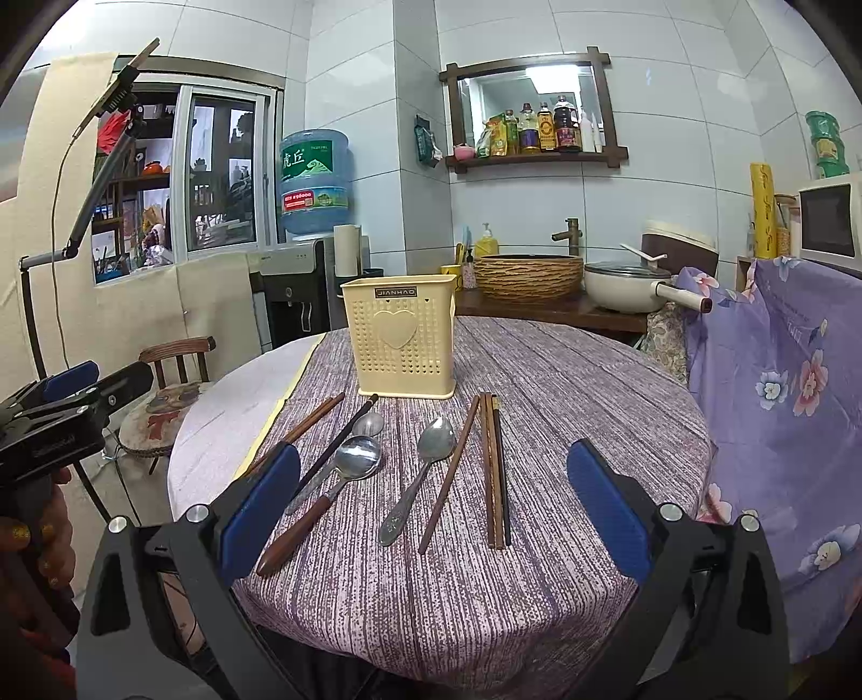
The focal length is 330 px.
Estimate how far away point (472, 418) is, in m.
0.370
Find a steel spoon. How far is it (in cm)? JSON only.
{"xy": [435, 446], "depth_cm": 31.1}
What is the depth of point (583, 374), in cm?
46.8
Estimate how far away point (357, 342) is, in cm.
42.6
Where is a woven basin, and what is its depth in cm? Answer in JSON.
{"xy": [513, 278], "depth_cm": 94.9}
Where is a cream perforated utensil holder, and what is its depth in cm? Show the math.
Pixel: (399, 319)
Edge pixels: (350, 336), (452, 336)
Span in the image = 452 - 350 = 102 px
True span ≈ 13.3 cm
Distance = focal length · true span / span in the image = 330 · 13.3 / 102 = 43.0 cm
